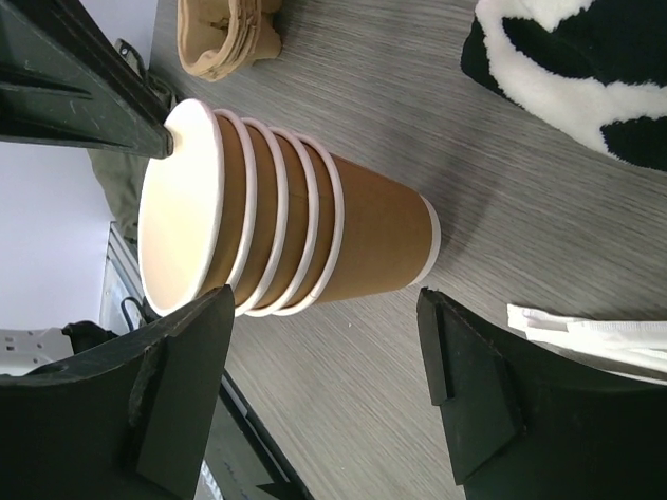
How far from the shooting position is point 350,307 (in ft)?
1.08

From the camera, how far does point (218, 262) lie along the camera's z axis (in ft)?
0.48

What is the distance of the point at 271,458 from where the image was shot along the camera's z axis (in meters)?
0.44

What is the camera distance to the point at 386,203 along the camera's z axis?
0.20 metres

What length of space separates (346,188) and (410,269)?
0.07 metres

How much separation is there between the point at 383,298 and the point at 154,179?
0.18 metres

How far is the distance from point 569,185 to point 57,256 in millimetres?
812

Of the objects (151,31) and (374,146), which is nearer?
(374,146)

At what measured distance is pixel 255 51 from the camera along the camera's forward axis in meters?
0.35

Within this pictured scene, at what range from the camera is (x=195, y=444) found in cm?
11.2

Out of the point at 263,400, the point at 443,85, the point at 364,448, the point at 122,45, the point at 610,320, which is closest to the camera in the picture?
the point at 610,320

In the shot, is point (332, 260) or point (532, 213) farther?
point (532, 213)

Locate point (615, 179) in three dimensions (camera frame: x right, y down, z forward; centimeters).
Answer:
(13.5, -3.4, 19.6)

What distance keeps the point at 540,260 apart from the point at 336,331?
0.568 feet

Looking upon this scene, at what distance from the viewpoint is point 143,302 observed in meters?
0.66

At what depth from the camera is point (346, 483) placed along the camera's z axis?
0.34 m

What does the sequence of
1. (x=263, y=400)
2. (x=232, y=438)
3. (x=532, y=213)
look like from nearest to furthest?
(x=532, y=213) < (x=263, y=400) < (x=232, y=438)

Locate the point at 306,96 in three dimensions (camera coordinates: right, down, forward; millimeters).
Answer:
(-24, -131, 354)

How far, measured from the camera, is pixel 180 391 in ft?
0.33

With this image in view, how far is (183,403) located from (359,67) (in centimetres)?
27.6

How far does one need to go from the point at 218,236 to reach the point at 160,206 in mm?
65

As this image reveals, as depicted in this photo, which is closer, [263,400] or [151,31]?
[263,400]

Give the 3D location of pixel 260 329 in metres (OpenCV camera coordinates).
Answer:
(-0.075, 0.081, 0.424)
